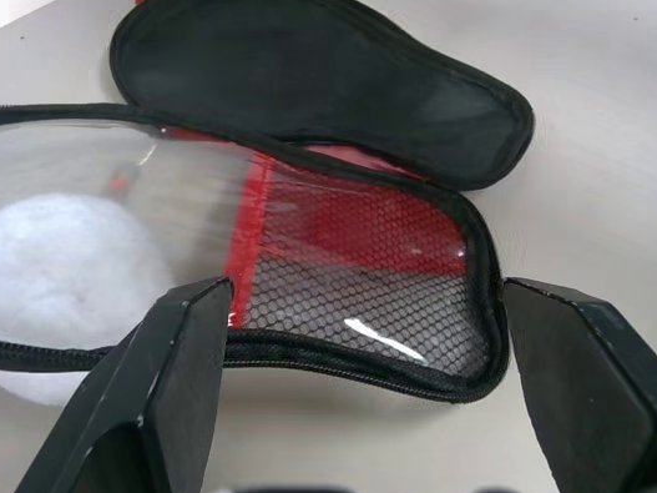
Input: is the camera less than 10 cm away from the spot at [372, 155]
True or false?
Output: false
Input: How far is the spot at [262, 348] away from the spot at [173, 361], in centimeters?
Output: roughly 6.6 cm
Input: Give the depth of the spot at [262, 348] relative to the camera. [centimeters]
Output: roughly 13.1 cm
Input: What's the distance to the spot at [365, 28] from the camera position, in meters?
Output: roughly 0.329 m
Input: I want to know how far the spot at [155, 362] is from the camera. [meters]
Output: roughly 0.065 m
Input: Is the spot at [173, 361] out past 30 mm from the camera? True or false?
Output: true
